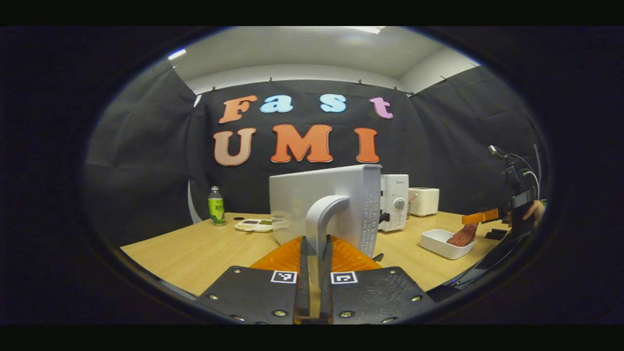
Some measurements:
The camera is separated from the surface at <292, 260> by 3.7 in.
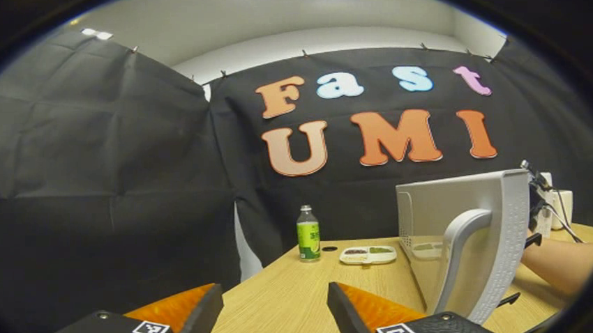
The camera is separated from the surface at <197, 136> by 44.3 in.
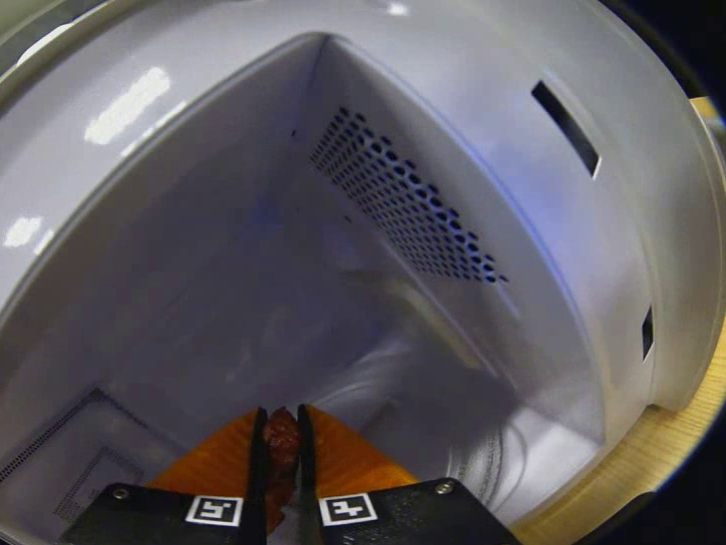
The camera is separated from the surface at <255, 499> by 2.4 in.
